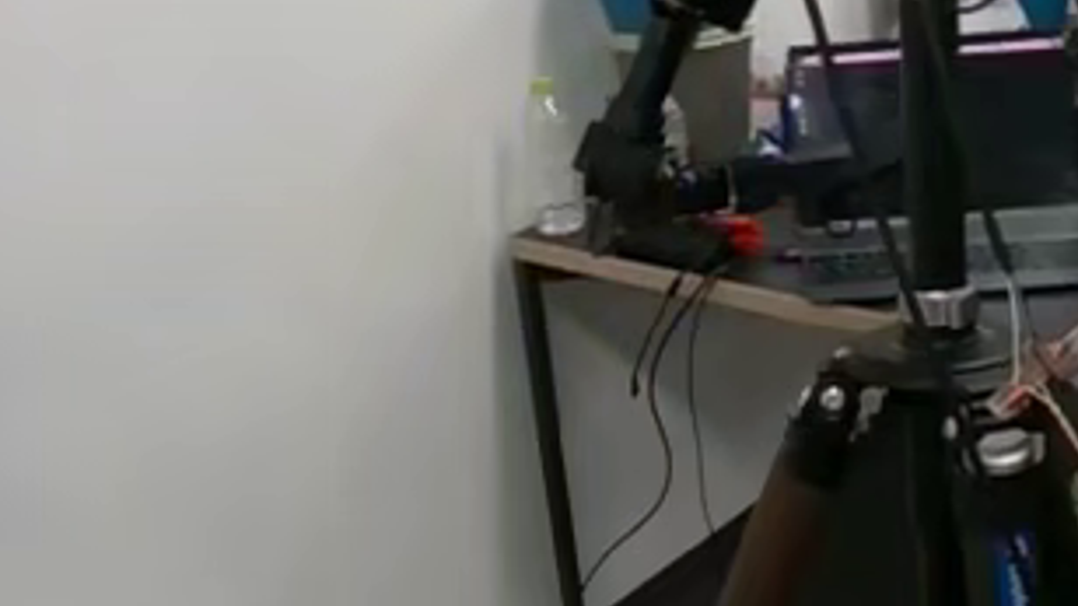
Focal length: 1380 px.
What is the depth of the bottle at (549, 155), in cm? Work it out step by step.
True size ≈ 21.2 cm
Opposite edges: (538, 78), (561, 234)
Size in the image = √((561 − 538)² + (234 − 78)²) = 158 px
Distance from the camera = focal length × true size ÷ size in the image = 1380 × 21.2 ÷ 158 = 185.2 cm
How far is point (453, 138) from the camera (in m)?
1.758
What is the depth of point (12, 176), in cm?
133.5
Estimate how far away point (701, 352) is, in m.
2.215
